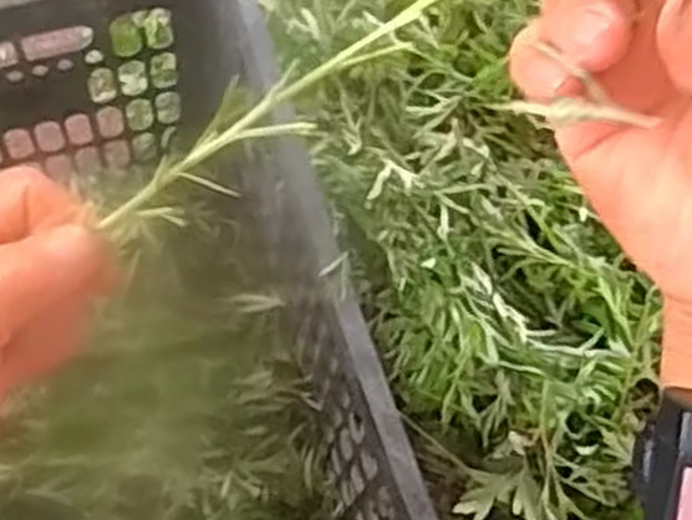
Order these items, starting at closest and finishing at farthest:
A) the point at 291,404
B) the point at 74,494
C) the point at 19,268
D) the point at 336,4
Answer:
the point at 19,268
the point at 74,494
the point at 291,404
the point at 336,4

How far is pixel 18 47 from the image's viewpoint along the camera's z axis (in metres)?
0.71

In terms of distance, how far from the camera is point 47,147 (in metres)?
0.85

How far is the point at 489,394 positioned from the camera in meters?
0.76

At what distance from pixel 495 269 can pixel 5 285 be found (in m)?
0.57

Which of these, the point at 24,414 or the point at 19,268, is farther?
the point at 24,414

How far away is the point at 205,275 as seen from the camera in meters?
0.83

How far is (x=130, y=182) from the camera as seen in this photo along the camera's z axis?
0.89 metres

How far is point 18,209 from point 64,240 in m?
0.02

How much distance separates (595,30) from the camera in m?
0.27

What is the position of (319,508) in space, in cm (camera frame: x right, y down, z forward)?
(-2.1, 19.0, 75.0)

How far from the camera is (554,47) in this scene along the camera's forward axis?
277 millimetres

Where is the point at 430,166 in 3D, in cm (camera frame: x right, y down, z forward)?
(6.9, -7.8, 84.4)

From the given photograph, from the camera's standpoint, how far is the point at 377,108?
0.86m

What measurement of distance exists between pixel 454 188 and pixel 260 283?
0.588 feet

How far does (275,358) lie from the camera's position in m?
0.80

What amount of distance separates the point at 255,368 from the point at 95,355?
12.6cm

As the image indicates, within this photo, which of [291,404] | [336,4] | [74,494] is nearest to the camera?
[74,494]

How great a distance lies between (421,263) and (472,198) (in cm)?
7.2

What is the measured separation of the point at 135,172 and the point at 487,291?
33.5cm

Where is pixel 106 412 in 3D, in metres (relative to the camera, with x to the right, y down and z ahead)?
(-0.171, 0.109, 0.691)

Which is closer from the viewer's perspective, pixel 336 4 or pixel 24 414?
pixel 24 414

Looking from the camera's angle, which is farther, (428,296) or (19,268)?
(428,296)
